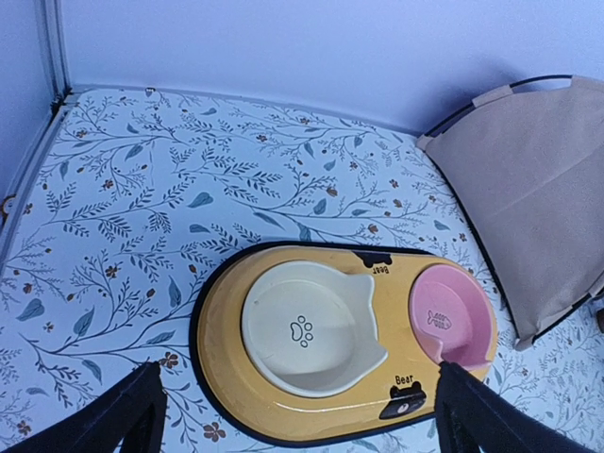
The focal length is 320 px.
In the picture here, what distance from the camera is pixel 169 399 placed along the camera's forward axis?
0.777 ft

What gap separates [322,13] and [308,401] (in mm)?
482

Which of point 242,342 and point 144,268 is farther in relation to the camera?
point 144,268

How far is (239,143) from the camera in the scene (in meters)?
0.43

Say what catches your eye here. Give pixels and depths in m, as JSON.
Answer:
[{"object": "cream dish", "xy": [312, 326], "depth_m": 0.297}, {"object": "pink dish", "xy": [452, 317], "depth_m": 0.351}]

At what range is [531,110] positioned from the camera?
1.261ft

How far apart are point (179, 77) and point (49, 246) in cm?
32.9

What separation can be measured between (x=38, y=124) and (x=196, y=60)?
0.28 metres

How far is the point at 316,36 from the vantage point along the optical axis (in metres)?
0.43

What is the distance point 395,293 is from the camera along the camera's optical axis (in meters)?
0.32

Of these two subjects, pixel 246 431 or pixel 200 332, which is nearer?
pixel 246 431

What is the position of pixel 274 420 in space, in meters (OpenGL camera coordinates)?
(-0.020, -0.163, -0.230)

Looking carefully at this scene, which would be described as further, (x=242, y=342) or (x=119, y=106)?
(x=119, y=106)

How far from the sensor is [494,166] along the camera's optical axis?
439 millimetres

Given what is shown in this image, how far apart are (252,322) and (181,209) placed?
0.15 metres

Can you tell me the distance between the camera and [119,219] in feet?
1.04

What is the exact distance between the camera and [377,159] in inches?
19.95

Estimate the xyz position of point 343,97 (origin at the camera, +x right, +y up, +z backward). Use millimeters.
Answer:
(78, 218, -533)
